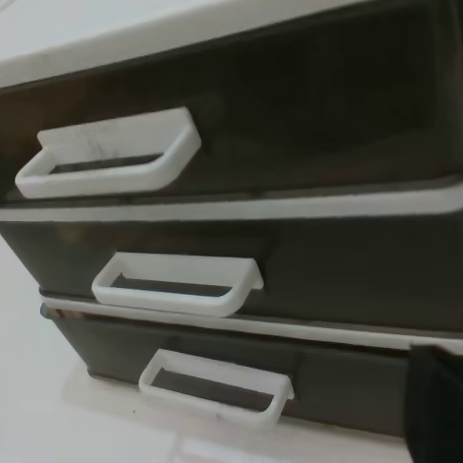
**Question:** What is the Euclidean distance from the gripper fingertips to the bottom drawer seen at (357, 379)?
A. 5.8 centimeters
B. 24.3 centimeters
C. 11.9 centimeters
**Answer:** B.

